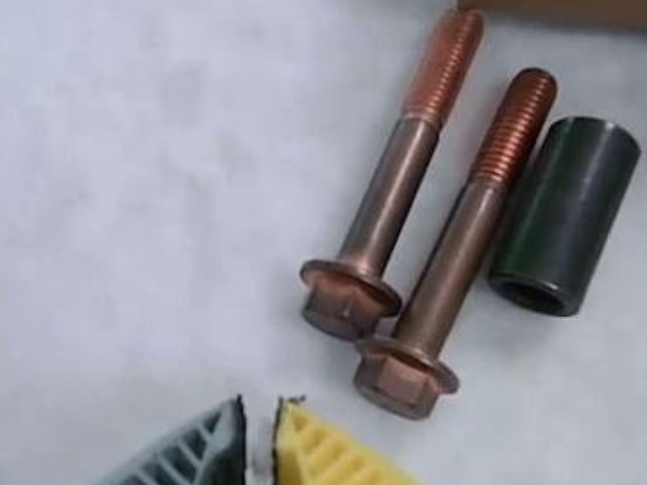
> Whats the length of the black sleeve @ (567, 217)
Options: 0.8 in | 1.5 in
1.5 in
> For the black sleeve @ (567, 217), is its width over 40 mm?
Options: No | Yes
No
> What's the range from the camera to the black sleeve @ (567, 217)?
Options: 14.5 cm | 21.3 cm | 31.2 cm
14.5 cm
